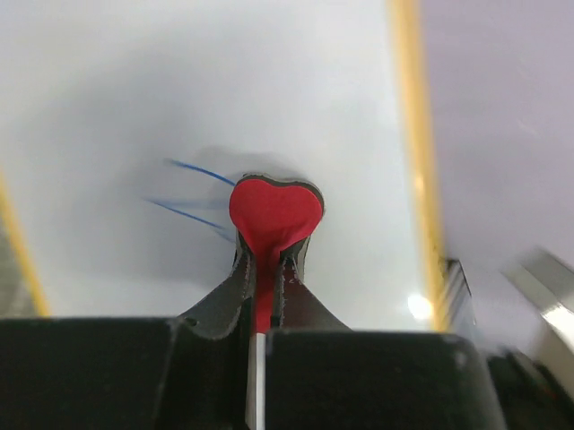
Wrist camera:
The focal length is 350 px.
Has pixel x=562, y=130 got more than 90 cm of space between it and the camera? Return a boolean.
false
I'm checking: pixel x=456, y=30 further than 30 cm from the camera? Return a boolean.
true
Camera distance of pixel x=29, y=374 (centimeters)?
3.1 cm
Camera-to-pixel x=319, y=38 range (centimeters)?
14.3 cm
